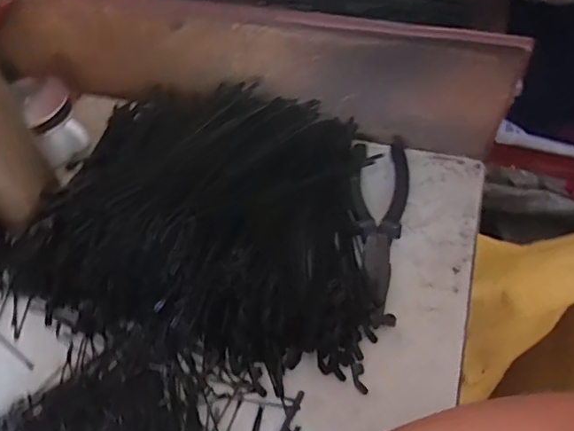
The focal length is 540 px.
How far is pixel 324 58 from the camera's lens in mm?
490

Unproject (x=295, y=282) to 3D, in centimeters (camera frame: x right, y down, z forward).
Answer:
(0.6, 5.2, 41.4)

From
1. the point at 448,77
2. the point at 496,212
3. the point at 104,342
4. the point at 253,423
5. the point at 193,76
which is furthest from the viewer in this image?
the point at 496,212

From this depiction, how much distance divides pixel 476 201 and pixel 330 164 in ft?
0.425

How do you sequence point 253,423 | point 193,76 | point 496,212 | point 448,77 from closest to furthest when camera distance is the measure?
point 253,423
point 448,77
point 193,76
point 496,212

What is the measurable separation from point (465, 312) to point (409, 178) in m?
0.133

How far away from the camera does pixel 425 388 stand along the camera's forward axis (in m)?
0.370

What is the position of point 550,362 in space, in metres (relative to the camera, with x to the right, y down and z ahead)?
(0.361, 0.202, 0.756)

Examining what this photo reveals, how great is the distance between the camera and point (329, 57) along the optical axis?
488mm

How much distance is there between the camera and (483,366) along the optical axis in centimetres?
64.5

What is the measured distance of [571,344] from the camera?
73.5 cm

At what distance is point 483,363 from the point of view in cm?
64.2

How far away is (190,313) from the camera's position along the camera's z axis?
39.2 cm

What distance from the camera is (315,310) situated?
39.8cm

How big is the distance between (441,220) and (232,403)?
0.231 metres

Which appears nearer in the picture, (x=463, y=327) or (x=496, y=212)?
(x=463, y=327)

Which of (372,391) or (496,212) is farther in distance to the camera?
(496,212)

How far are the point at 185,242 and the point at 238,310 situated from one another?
0.066m

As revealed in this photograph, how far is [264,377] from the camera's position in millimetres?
383

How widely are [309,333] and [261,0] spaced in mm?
411

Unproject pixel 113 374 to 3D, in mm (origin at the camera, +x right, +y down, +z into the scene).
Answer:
(-126, 115, 378)

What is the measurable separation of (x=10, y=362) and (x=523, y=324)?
0.527m

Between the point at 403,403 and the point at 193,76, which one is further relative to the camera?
the point at 193,76
